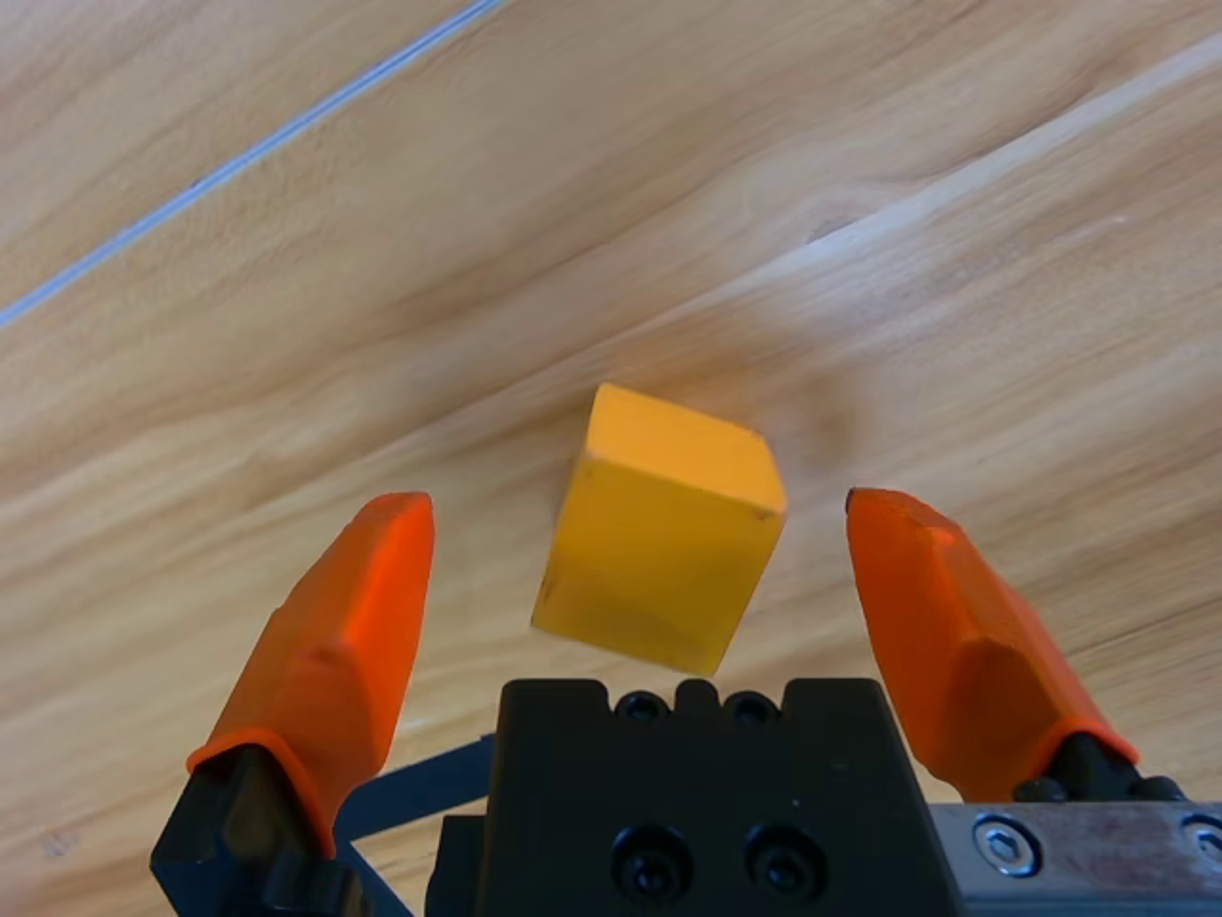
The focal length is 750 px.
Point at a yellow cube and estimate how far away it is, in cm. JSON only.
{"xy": [673, 516], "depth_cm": 13.3}
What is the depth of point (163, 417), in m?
0.179
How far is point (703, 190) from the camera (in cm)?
14.8
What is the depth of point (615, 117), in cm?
14.4
